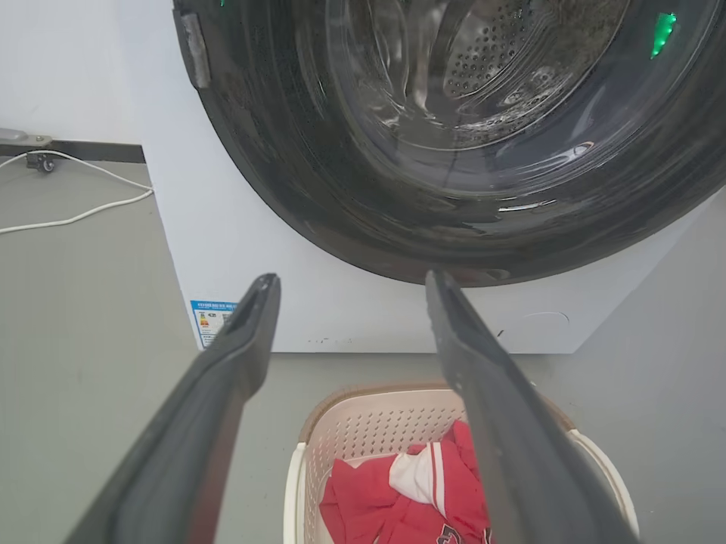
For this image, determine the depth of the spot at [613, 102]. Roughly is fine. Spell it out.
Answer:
Thirty-five centimetres
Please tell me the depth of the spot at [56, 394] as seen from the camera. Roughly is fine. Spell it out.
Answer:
Fifty-three centimetres
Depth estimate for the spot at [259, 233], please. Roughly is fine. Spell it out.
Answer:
Forty-one centimetres
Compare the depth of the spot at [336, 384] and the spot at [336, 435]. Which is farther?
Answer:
The spot at [336, 384]
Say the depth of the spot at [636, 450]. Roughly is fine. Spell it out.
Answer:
Fifty-six centimetres
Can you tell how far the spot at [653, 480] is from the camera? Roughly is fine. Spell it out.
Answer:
Fifty-three centimetres
